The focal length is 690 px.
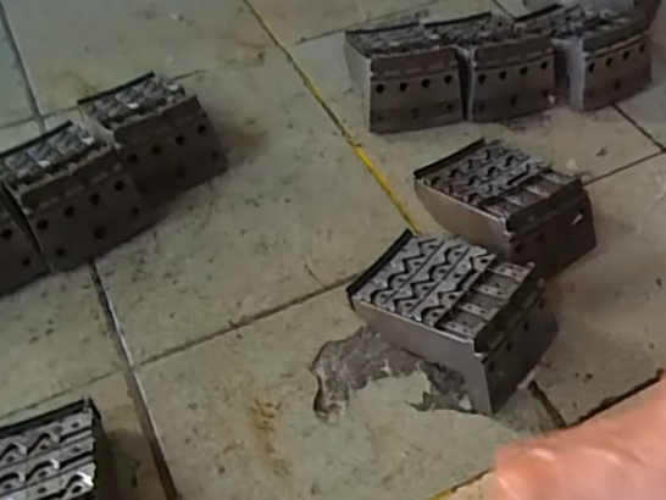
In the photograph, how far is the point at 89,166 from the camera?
20.95 inches

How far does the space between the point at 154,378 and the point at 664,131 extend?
20.26 inches

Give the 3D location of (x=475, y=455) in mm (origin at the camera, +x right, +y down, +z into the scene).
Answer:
(95, 137, 461)

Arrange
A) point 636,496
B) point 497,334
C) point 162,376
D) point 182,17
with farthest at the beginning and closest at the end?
1. point 182,17
2. point 162,376
3. point 497,334
4. point 636,496

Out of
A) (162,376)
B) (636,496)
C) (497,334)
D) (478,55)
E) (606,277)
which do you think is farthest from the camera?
(478,55)

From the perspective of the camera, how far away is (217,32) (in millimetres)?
746

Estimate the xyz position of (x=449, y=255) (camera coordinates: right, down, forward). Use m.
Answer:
(0.086, 0.004, 0.511)

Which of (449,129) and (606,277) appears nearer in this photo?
(606,277)

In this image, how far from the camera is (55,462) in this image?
41.4cm

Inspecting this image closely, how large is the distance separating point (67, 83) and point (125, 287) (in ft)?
0.881

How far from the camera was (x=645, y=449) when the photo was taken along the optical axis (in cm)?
27.6

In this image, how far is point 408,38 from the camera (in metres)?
0.673

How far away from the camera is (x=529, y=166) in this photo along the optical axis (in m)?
0.557

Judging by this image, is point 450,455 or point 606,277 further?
point 606,277

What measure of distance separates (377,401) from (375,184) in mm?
210

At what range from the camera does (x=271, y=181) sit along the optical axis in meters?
0.615

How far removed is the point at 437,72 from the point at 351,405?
317mm

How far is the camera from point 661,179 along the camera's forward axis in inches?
24.16

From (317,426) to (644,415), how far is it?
237 mm

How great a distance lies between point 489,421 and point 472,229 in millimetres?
150

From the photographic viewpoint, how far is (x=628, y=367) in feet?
1.634

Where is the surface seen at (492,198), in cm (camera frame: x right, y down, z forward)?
(12.2, -4.0, 53.1)

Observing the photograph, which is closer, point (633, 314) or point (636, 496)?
point (636, 496)
